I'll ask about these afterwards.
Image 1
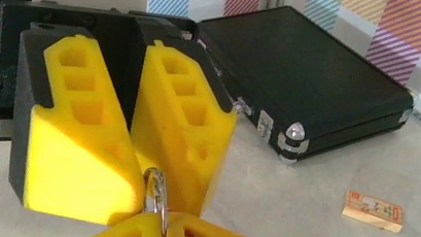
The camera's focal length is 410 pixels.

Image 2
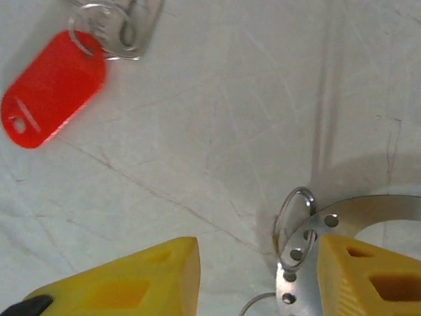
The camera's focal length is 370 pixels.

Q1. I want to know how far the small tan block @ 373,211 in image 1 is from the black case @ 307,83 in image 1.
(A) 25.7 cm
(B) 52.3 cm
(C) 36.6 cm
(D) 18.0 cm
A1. (D) 18.0 cm

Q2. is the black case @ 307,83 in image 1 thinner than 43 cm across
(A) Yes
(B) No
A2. (A) Yes

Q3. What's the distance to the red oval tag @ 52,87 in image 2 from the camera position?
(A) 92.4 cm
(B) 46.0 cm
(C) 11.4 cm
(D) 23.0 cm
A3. (C) 11.4 cm

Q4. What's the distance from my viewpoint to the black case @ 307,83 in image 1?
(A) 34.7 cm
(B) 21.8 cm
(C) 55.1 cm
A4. (C) 55.1 cm

